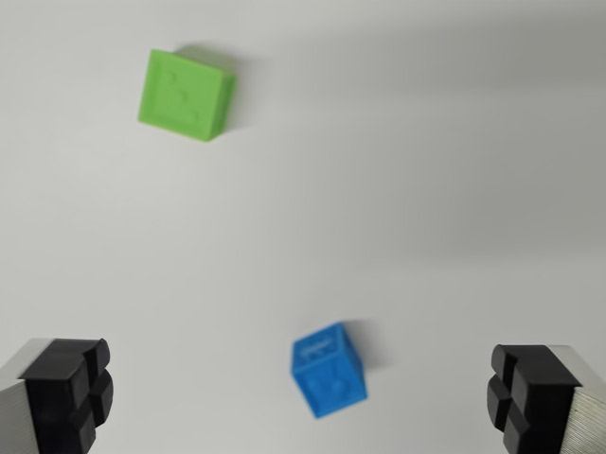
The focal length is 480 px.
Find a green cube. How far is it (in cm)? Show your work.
Location: (185, 95)
Edges: (144, 83), (228, 109)
Span in pixels = sqrt((228 - 144)^2 + (109 - 83)^2) = 88 px
Actual span ≈ 6.7 cm
Distance = focal length * actual span / span in pixels = 480 * 6.7 / 88 = 36.5 cm
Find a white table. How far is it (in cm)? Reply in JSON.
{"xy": [425, 189], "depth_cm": 42.8}
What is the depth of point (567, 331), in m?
0.464
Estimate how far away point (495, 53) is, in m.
0.394
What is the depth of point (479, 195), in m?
0.428
